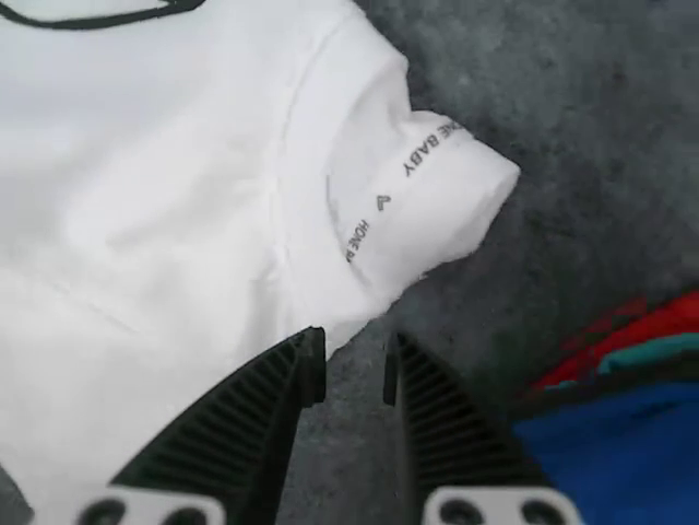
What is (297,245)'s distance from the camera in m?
0.174

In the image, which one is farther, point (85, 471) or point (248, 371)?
point (85, 471)

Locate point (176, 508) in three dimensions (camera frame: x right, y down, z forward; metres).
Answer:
(-0.026, 0.035, 0.071)

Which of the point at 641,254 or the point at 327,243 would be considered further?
the point at 641,254

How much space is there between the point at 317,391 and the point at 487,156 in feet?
0.256

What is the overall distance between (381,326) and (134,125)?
11.5 cm

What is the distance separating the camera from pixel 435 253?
0.485 ft

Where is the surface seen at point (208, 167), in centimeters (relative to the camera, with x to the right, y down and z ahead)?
(-5.3, -3.3, 17.1)

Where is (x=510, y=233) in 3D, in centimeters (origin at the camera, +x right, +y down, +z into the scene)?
(5.9, -1.2, 19.3)

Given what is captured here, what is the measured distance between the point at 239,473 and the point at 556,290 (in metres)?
0.159

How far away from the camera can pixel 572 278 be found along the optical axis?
0.202 meters

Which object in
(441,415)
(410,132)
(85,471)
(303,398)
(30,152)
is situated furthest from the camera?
(85,471)

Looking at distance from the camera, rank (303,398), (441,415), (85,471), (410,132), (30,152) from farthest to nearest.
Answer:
(85,471) > (30,152) > (410,132) > (303,398) > (441,415)

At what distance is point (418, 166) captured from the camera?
0.460 ft

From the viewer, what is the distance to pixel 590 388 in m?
0.172

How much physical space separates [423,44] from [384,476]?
6.97 inches

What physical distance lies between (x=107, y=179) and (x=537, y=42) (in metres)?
0.155

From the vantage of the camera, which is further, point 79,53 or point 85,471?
point 85,471

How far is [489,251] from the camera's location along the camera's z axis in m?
0.194

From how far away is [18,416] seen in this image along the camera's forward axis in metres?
0.187

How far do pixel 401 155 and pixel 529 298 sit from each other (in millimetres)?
95

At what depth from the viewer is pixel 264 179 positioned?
17.2 centimetres

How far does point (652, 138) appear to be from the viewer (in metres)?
0.188
